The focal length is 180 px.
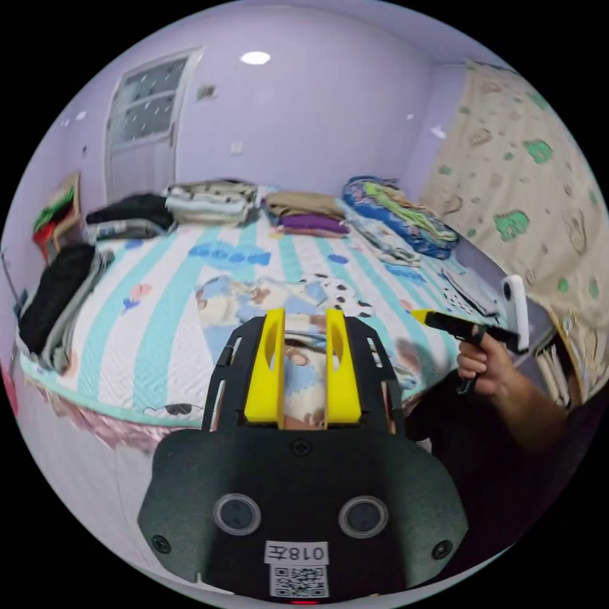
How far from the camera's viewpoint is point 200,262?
472mm

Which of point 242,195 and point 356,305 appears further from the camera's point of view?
point 242,195

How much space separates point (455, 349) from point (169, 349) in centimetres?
79.8

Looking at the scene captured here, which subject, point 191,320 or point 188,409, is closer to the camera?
point 188,409

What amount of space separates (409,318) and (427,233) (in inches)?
37.31

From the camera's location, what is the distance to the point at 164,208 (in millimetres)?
527

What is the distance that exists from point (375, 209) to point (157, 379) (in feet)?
5.463

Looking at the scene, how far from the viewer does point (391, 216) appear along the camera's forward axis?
3.818ft

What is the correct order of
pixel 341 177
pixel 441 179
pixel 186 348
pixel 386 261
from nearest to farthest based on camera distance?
pixel 186 348 < pixel 386 261 < pixel 441 179 < pixel 341 177

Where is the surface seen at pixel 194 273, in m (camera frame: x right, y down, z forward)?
(-0.308, -0.099, 0.428)

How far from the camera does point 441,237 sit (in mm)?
1093

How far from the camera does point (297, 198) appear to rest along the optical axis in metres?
0.768

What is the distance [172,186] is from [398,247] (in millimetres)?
1100

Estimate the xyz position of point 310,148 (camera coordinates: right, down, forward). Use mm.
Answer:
(40, -1585, 1331)

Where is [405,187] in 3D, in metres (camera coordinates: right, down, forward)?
(1.143, -1.415, 1.590)

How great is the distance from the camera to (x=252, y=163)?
4.374ft

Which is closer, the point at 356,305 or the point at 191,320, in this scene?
the point at 191,320

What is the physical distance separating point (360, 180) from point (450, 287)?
4.777 feet

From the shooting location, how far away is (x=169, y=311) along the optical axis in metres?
0.315

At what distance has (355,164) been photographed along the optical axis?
1.500m

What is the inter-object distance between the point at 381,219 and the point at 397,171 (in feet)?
3.670

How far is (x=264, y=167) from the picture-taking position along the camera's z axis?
1.385m

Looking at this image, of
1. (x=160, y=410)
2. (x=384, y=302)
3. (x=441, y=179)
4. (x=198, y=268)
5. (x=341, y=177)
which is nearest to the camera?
(x=160, y=410)
